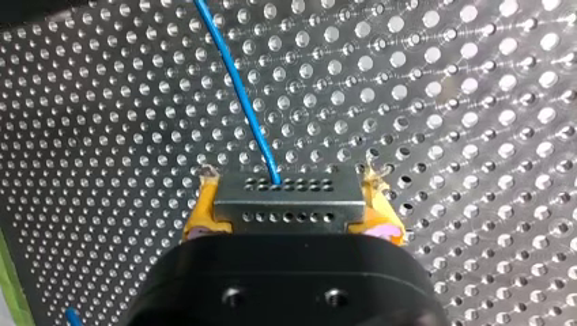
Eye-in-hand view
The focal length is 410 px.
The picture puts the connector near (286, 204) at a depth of 12 cm.
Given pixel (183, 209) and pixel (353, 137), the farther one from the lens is pixel (183, 209).
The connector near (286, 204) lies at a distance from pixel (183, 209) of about 27 cm.
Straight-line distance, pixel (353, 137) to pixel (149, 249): 23 cm.
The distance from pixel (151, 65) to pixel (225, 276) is 29 cm.
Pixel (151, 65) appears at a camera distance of 33 cm.
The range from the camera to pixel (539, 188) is 26 cm.
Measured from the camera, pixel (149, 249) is 40 cm away.
